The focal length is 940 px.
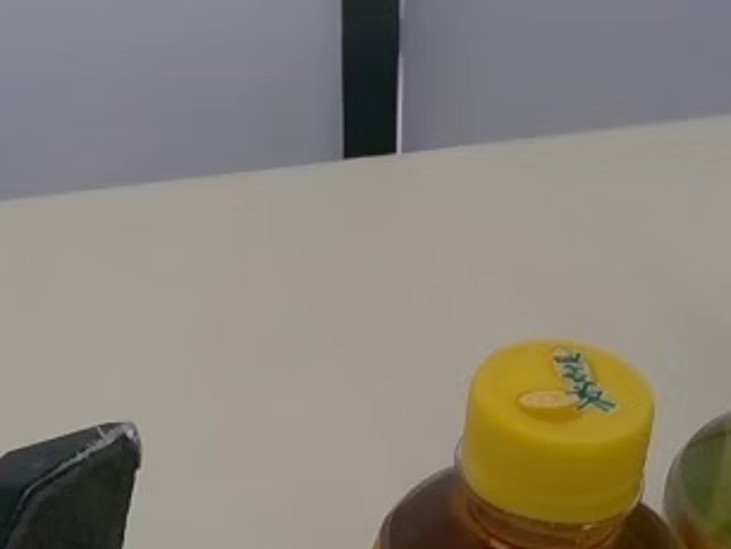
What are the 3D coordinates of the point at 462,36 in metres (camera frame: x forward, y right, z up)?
(0.778, 0.079, 0.191)

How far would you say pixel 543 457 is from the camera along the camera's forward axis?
136 mm

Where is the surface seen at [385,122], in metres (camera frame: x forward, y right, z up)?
(0.764, 0.017, 0.120)

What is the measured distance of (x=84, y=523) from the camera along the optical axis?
0.082m

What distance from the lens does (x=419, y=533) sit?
0.160 meters

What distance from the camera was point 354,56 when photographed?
0.733 m

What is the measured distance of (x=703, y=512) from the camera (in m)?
0.173

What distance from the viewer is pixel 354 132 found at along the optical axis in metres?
0.761

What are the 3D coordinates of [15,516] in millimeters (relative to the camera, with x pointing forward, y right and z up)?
(71, -27, -19)

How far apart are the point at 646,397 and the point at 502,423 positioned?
23 millimetres

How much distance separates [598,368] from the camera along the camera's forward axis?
0.147 m

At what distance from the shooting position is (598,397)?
14.2cm

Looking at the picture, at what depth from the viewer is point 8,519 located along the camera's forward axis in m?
0.070
